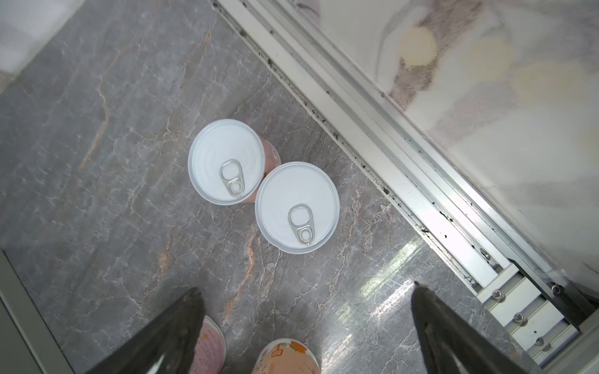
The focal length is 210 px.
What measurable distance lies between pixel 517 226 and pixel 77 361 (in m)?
0.568

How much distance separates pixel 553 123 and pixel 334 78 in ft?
0.679

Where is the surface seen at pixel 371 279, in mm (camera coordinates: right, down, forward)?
(70, 103, 234)

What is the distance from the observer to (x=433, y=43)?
0.576 ft

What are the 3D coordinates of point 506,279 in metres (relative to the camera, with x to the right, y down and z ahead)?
(0.222, 0.105, 0.236)

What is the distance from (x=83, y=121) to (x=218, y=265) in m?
0.266

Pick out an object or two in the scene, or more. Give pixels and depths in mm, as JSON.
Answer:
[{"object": "yellow can", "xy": [297, 207], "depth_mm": 190}, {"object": "aluminium rail", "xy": [388, 135], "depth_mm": 261}, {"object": "pink can", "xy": [226, 162], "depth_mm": 200}]

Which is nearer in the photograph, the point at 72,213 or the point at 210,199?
the point at 210,199

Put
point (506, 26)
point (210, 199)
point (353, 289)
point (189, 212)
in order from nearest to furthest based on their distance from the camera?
point (506, 26)
point (210, 199)
point (353, 289)
point (189, 212)

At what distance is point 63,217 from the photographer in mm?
284

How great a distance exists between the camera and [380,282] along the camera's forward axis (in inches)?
9.17

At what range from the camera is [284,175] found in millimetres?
192

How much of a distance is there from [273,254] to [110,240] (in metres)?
0.217

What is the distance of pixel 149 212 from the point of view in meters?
0.270

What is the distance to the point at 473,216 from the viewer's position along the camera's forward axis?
10.13 inches

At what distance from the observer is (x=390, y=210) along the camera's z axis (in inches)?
9.33

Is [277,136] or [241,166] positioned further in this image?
[277,136]

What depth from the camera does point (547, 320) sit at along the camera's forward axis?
0.740 ft
